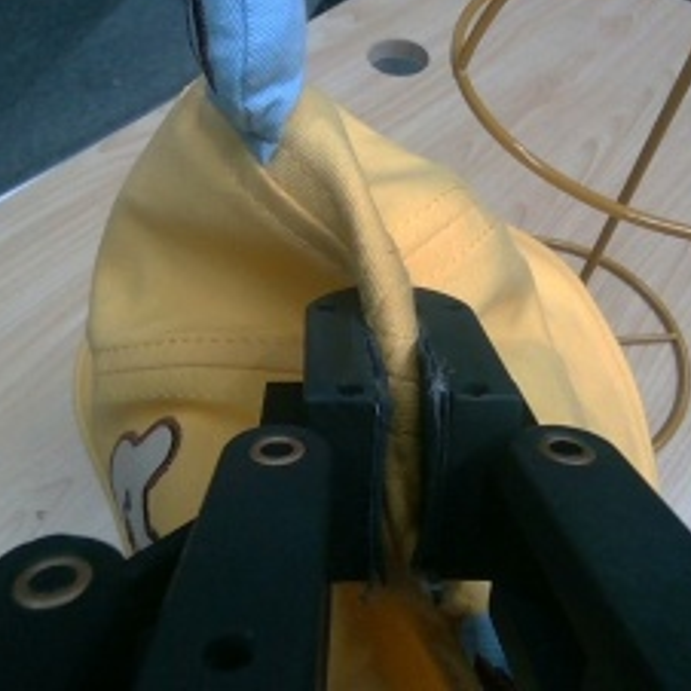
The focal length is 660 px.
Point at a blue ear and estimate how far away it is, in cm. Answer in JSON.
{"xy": [255, 56], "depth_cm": 9.7}
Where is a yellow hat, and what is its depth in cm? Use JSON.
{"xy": [243, 233], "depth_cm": 12.7}
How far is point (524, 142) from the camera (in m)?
0.488
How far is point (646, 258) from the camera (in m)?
0.424
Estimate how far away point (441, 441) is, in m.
0.081
